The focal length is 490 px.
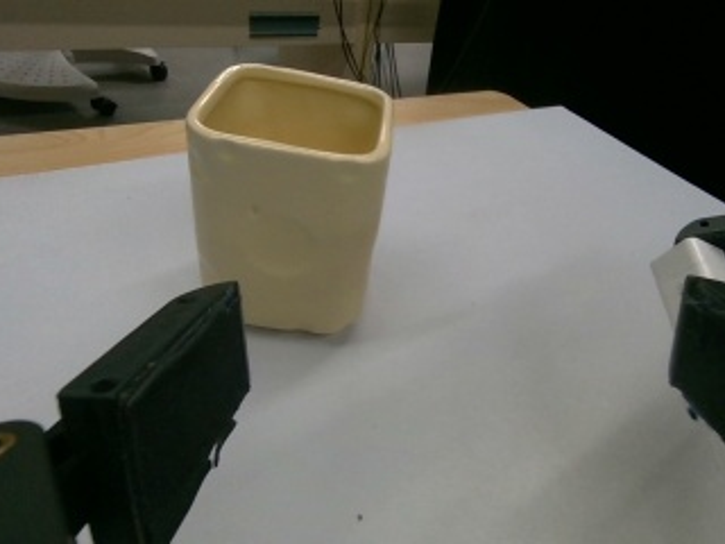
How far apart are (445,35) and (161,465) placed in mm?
1553

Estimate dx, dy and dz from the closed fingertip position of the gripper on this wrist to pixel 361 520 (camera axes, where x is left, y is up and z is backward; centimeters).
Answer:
(2.0, -9.2, -8.6)

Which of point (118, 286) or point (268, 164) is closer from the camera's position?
point (268, 164)

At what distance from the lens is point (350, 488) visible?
0.207 metres

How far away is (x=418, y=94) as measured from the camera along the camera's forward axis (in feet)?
6.393

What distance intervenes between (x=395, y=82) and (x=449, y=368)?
1.731 metres

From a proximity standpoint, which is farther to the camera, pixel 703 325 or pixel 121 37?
pixel 121 37

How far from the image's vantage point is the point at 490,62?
1.414m

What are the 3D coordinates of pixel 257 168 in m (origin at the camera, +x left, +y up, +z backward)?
(0.040, 0.040, -0.196)

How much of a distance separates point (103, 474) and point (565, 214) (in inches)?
15.54

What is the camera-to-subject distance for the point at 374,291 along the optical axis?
0.980 feet

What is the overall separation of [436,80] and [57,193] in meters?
1.350

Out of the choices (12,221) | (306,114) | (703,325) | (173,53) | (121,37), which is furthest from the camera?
(173,53)

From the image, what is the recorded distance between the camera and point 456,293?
0.306 metres

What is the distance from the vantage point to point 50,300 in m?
0.264

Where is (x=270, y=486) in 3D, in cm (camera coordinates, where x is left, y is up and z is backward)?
(3.7, -8.8, -20.5)

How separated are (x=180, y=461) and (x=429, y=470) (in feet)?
0.540

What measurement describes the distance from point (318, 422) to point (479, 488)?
78 millimetres

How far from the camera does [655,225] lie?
40.4 centimetres

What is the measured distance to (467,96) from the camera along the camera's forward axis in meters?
0.618

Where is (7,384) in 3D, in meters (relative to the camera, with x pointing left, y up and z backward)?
(0.152, -0.049, -0.226)

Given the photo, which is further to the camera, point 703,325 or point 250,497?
point 250,497

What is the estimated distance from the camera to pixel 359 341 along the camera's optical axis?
0.879 feet

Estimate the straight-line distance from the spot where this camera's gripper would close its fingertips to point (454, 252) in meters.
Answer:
0.231

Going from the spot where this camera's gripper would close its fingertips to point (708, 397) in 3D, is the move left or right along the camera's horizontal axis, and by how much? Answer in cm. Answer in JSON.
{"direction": "right", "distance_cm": 3.8}

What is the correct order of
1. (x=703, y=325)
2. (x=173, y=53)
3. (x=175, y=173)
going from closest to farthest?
(x=703, y=325) → (x=175, y=173) → (x=173, y=53)

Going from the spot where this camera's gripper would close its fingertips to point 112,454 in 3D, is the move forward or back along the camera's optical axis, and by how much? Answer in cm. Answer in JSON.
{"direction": "back", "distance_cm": 4.9}
